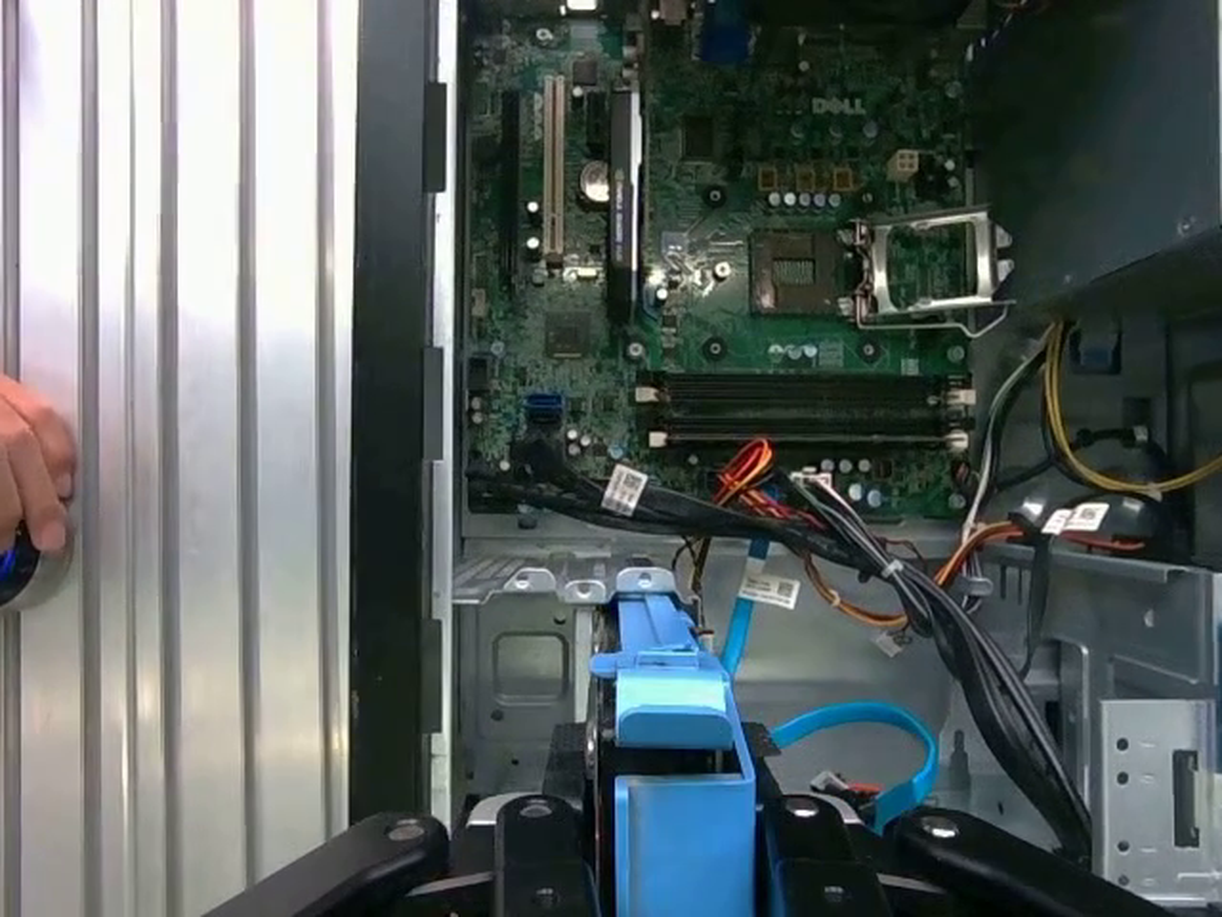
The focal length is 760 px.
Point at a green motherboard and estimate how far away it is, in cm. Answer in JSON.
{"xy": [770, 148], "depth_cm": 36.8}
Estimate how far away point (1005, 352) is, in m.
0.376
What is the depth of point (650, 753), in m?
0.120
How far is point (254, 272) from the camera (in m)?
0.380
